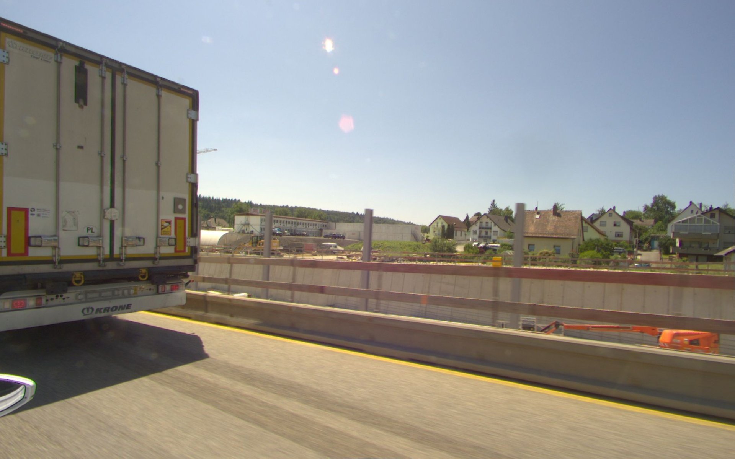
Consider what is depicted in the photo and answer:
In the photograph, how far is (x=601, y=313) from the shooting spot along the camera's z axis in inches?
1067

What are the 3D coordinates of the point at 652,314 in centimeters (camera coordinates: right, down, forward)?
(1937, 509, 2558)

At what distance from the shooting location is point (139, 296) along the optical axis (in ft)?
17.7

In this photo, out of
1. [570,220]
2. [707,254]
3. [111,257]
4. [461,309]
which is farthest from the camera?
[707,254]

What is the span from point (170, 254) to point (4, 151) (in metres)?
2.16

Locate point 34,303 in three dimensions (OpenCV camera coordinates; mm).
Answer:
(-3832, 737, 4319)

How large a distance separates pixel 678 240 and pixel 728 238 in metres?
8.68

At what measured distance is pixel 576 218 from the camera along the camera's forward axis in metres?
59.7

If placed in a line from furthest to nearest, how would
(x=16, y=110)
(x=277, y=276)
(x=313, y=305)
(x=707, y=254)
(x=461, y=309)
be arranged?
(x=707, y=254) → (x=277, y=276) → (x=313, y=305) → (x=461, y=309) → (x=16, y=110)

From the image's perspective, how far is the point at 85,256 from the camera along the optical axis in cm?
468

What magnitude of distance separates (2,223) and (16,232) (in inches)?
5.8

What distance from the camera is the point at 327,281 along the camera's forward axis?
40.9 metres

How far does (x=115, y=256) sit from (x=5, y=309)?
122 cm

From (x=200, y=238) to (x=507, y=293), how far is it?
28892mm

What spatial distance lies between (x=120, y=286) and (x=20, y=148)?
3108 mm

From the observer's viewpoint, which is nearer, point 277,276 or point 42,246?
point 42,246

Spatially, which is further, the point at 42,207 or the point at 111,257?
the point at 111,257

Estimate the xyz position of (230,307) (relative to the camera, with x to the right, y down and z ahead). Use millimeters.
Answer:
(-2489, 1243, 6814)

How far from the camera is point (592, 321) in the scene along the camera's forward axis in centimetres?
2728

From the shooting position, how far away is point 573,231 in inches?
2292

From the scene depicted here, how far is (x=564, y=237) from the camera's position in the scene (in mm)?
57895

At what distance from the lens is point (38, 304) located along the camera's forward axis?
4381 mm

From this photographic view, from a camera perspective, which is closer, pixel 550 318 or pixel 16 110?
pixel 16 110
